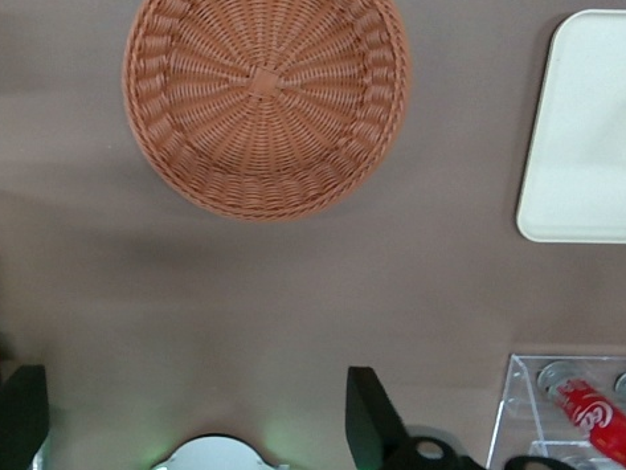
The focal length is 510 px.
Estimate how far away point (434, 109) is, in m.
0.587
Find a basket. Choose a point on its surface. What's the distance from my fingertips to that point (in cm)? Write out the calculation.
Where the fingertips would meet: at (201, 375), depth ~ 16.3 cm
Basket: at (266, 61), depth ~ 56.0 cm
Forward = object depth - fingertip depth = 56.0 - 16.3 = 39.7 cm
Right of the fingertips ~ 4.2 cm
Down from the fingertips ~ -21.5 cm
Straight-line distance = sqrt(forward**2 + right**2 + down**2) = sqrt(39.7**2 + 4.2**2 + (-21.5)**2) = 45.3 cm
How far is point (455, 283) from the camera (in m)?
0.656
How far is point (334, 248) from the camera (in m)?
0.642
